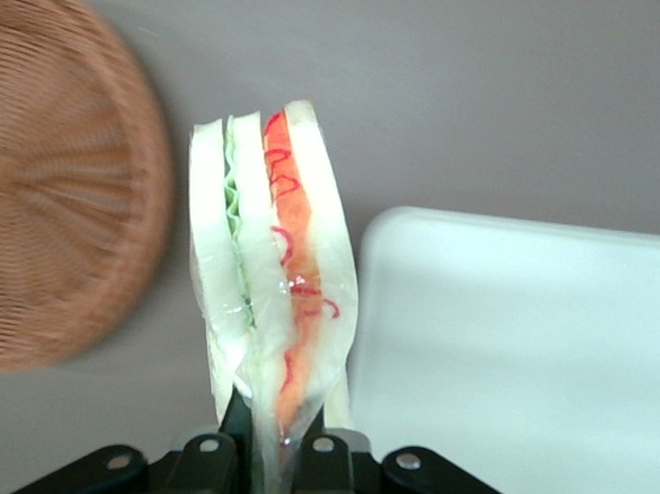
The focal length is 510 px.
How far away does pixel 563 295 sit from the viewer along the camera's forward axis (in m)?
0.401

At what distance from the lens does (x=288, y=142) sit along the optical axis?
18.7 cm

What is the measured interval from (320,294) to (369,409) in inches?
11.49

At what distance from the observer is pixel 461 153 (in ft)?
1.272

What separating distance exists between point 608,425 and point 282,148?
0.380 meters

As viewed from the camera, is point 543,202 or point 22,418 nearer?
point 543,202

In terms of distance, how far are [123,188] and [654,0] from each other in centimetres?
41.1

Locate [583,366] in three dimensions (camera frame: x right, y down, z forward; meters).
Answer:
(0.202, 0.095, 0.409)

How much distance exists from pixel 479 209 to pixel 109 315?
0.285m

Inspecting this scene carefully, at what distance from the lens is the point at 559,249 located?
1.298 ft

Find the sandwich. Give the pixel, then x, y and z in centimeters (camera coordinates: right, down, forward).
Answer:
[270,277], at (-1.9, 0.9, 16.0)

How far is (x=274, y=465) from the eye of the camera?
13.3 cm

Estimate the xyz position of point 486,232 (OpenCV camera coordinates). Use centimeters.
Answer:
(12.0, -1.1, 39.5)

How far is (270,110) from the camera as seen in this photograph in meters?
0.387

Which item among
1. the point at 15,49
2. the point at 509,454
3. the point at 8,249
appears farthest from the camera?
the point at 509,454

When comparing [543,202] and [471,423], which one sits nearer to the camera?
[543,202]

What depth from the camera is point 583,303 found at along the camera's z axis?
40.2cm

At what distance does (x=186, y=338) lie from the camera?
41.8 cm
